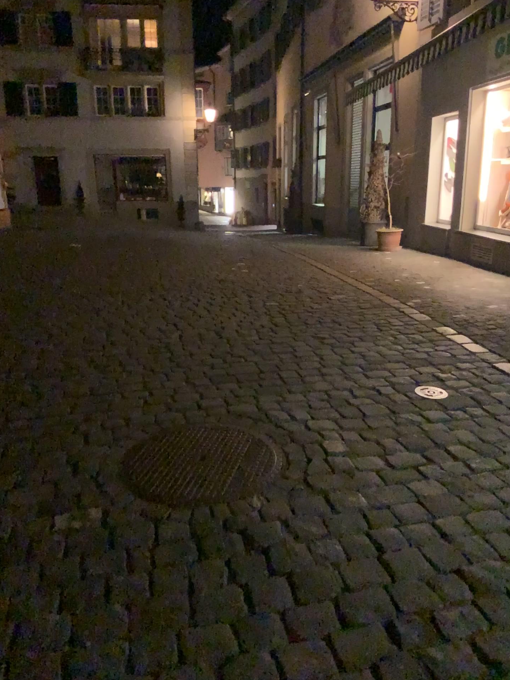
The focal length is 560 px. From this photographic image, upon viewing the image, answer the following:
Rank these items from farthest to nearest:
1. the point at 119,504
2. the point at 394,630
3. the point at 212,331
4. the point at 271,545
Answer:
the point at 212,331 → the point at 119,504 → the point at 271,545 → the point at 394,630

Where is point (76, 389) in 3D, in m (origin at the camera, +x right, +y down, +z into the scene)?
(-1.07, 0.30, 3.37)

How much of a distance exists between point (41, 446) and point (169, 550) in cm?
104

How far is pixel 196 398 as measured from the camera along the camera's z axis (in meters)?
3.27

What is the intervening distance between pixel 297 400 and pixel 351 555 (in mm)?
1353

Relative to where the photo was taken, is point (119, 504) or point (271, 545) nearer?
point (271, 545)

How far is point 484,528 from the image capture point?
2.11 metres

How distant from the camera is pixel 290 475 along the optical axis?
245 centimetres

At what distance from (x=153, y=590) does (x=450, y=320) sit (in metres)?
3.80

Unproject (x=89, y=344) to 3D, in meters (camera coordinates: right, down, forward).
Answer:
(-1.25, 0.04, 4.27)

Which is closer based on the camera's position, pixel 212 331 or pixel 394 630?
pixel 394 630

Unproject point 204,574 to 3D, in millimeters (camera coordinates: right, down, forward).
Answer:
(-168, 778, 1886)

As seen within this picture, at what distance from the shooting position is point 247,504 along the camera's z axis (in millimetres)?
2233

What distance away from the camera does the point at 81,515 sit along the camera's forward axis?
85.2 inches

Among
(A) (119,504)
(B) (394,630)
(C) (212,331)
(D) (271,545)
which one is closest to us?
(B) (394,630)

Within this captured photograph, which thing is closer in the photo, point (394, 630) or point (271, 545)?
point (394, 630)

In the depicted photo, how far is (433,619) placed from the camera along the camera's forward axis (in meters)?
1.71

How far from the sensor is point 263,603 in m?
1.77

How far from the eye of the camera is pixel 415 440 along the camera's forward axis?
282 cm

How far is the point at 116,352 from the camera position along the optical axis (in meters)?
4.09

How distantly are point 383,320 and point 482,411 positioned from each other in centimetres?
189

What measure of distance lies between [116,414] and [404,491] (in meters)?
1.55

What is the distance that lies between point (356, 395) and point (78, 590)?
78.6 inches
